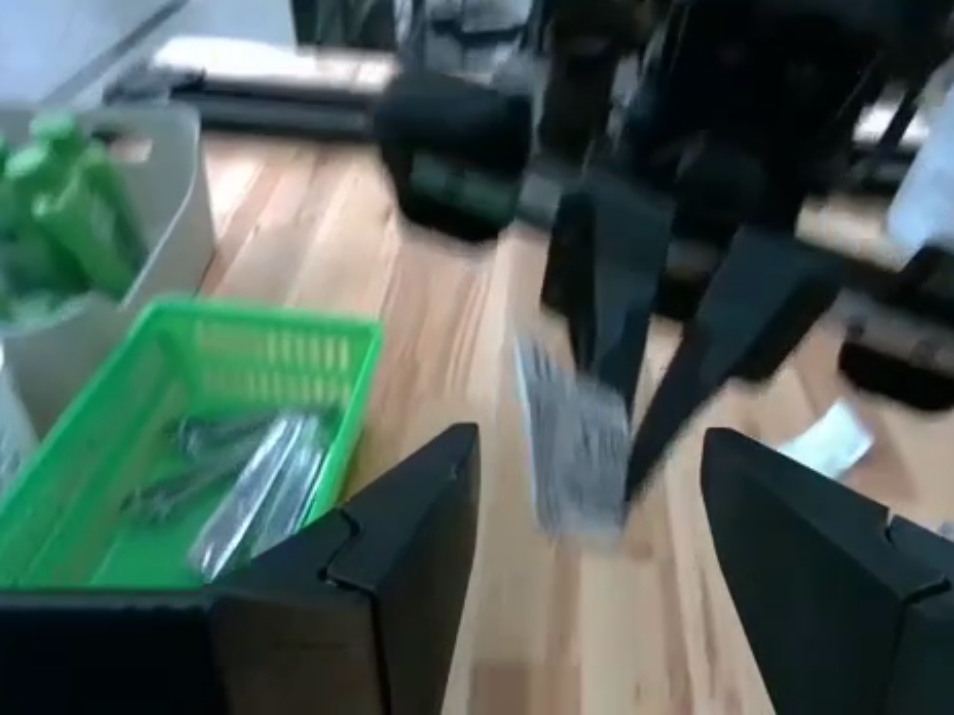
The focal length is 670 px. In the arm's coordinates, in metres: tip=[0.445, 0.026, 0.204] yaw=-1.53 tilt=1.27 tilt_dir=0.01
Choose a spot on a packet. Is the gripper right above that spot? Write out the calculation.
Packet: pixel (568, 442)
Going straight down, the gripper lands at: (587, 513)
Gap right in the image ≈ -0.005 m
Gap up in the image ≈ 0.008 m
Image right, in the arm's axes = (cos(yaw), sin(yaw)) = (cos(-1.53), sin(-1.53)) = (0.041, -0.999)
Image up, in the arm's axes = (-sin(yaw), cos(yaw)) = (0.999, 0.041)
Move = gap right · image right + gap up · image up = -0.005 · (0.041, -0.999) + 0.008 · (0.999, 0.041) = (0.008, 0.005) m
Goal = tip + move = (0.445, 0.026) + (0.008, 0.005) = (0.453, 0.031) m
Length of the move = √(0.008² + 0.005²) = 0.009 m
Lined up (within 0.02 m)? 0.009 < 0.02, so yes
